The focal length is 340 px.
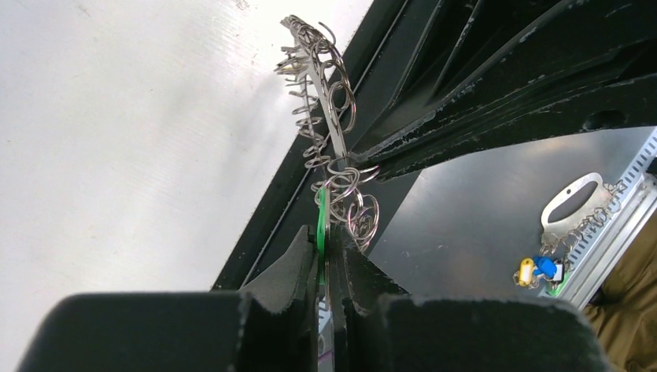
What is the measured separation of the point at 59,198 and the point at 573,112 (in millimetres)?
424

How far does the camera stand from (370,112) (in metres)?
0.408

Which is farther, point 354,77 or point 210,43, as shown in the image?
point 354,77

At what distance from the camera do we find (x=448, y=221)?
1.582 feet

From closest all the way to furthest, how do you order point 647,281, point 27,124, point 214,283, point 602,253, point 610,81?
1. point 610,81
2. point 27,124
3. point 214,283
4. point 602,253
5. point 647,281

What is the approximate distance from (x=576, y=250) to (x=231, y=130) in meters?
0.590

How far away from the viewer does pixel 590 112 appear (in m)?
0.098

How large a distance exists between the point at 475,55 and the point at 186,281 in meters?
0.394

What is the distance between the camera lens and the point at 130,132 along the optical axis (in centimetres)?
34.5

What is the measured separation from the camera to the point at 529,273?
0.546 m

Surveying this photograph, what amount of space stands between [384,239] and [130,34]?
367 millimetres

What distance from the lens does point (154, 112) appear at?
346 mm

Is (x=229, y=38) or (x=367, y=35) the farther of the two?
(x=367, y=35)

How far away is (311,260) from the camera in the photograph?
0.327ft

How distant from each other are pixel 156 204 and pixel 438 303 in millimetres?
391

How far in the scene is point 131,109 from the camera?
340 mm

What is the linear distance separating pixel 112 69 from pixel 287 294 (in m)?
0.349

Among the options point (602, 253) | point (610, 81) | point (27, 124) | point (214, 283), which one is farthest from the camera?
point (602, 253)

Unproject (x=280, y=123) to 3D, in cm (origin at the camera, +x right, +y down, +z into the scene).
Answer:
(-5.4, -6.9, 38.3)

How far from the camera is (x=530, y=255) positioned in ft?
1.792

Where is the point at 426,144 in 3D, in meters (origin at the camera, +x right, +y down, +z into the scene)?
(0.035, -0.015, 0.123)

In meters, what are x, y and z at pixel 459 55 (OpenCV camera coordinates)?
(0.046, -0.046, 0.119)

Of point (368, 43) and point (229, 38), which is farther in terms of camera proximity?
point (368, 43)
